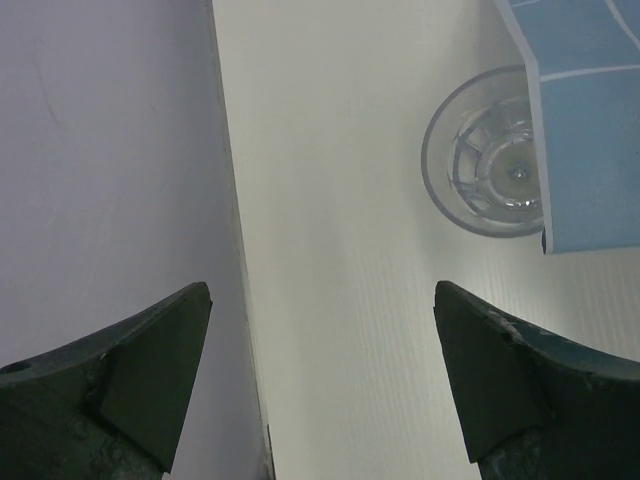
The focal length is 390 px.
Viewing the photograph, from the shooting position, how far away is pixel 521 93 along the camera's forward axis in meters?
0.26

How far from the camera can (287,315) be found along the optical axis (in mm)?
376

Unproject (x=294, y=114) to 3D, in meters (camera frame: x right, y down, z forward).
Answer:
(-0.030, -0.116, 0.364)

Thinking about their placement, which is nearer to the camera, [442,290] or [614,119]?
[442,290]

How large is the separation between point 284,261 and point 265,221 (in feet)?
0.15

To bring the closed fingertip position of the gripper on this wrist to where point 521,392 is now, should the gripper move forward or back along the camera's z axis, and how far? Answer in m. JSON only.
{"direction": "back", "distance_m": 0.066}

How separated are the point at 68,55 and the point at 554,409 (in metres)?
0.42

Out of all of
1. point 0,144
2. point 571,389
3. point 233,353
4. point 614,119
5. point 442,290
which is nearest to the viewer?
point 571,389

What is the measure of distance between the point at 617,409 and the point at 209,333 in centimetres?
40.4

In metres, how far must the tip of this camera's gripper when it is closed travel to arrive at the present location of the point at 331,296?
0.20

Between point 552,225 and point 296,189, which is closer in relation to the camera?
point 552,225

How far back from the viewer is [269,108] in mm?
380

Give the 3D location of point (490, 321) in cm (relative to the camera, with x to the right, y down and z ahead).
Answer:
(4.3, 2.1, 10.1)

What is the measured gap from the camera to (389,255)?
319 millimetres

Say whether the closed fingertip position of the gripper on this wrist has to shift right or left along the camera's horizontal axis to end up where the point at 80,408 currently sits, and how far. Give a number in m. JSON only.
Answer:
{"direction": "left", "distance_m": 0.043}

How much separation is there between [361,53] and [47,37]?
0.871 feet

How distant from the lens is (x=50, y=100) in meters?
0.32

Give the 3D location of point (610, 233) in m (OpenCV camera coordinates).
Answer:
(0.126, -0.003, 0.170)

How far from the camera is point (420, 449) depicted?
1.015 ft

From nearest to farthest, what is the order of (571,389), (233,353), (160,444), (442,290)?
(571,389)
(160,444)
(442,290)
(233,353)

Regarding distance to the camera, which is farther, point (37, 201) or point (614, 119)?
point (37, 201)

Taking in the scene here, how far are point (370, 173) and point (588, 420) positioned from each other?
10.87 inches

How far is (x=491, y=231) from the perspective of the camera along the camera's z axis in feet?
0.91

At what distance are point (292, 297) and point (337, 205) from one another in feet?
0.33

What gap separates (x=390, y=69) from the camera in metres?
0.31

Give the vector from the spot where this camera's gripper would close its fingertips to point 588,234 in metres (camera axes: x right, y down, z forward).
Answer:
(0.119, -0.021, 0.023)

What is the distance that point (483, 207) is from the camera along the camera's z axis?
27.9 centimetres
